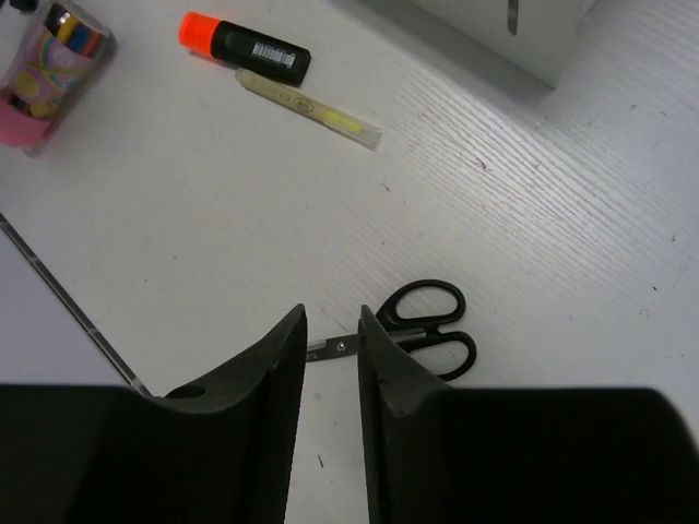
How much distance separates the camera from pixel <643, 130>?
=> approx. 23.4 centimeters
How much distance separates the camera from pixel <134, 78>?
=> approx. 35.0 centimeters
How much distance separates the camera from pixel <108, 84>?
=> approx. 35.9 centimeters
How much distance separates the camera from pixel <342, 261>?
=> approx. 29.2 centimeters
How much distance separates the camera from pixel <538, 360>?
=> approx. 25.2 centimeters
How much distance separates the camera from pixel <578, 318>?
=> approx. 24.5 centimeters
